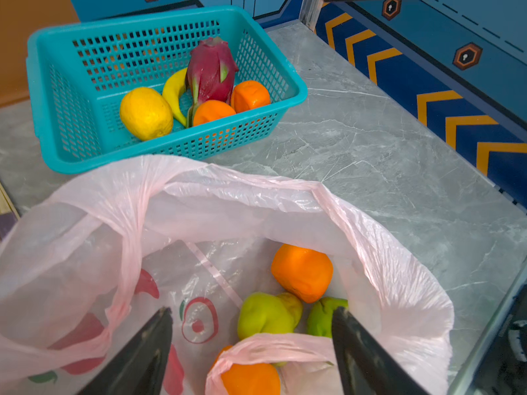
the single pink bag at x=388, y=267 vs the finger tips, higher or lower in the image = higher
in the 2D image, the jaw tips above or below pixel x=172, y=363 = above
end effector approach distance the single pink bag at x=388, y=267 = 7.3 centimetres
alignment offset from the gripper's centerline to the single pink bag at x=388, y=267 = right 11.2 centimetres, down 4.3 centimetres
